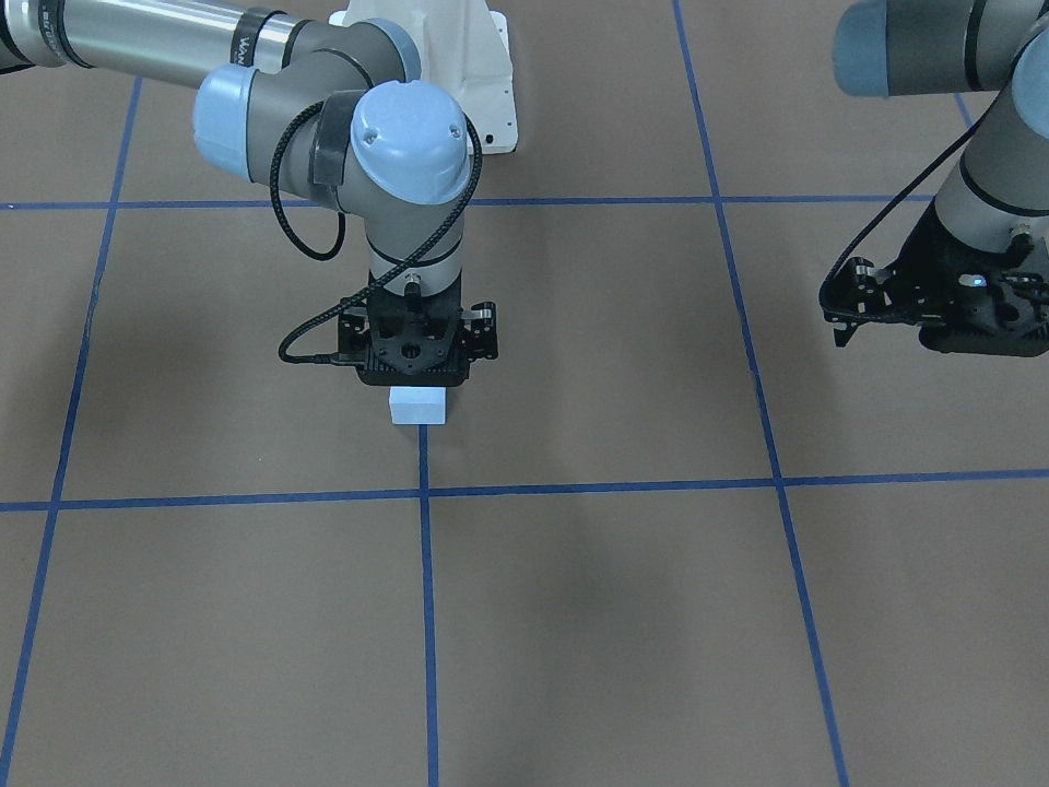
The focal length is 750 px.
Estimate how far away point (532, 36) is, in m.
1.13
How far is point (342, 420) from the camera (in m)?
0.86
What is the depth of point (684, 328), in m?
0.94
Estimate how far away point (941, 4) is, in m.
0.55
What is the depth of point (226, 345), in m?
0.90
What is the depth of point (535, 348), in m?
0.92
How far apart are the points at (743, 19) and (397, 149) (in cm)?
94.9
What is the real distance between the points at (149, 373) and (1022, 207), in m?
0.84
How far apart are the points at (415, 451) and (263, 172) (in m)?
0.40
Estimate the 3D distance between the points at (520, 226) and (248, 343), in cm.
37.8
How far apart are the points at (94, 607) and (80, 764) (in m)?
0.14
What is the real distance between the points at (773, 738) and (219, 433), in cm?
66.1
